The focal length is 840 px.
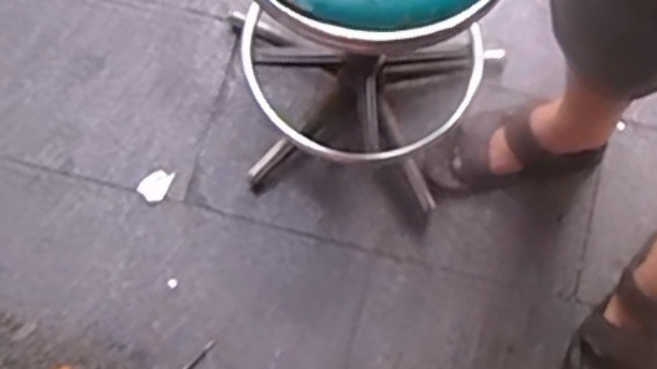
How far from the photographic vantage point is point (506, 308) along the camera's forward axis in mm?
1276

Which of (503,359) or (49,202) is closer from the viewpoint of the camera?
(503,359)

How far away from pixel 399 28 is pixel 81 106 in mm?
763

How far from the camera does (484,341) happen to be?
4.145 feet

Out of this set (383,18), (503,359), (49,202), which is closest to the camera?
(383,18)

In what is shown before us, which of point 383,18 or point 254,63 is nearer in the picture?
point 383,18

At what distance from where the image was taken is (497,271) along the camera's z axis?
1.296 metres

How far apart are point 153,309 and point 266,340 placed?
0.599 feet

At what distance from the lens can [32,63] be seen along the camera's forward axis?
1448mm

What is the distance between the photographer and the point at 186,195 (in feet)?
4.453

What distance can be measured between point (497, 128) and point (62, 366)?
75.0 centimetres

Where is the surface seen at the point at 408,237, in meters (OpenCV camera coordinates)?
(0.127, 0.084, 1.317)

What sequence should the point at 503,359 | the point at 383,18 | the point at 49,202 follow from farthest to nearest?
1. the point at 49,202
2. the point at 503,359
3. the point at 383,18

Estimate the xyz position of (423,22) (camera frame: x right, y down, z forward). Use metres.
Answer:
(0.094, -0.161, 0.824)

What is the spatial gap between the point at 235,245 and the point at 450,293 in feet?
1.131

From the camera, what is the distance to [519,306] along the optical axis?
1276mm

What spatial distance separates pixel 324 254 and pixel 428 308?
0.597 ft

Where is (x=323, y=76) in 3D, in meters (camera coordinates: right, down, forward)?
(-0.007, -0.176, 1.374)

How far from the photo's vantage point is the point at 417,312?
1.289 meters

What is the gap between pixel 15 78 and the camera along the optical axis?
1441 mm

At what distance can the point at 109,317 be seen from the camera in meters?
1.318

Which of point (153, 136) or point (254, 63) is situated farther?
point (153, 136)

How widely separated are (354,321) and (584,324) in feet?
1.158
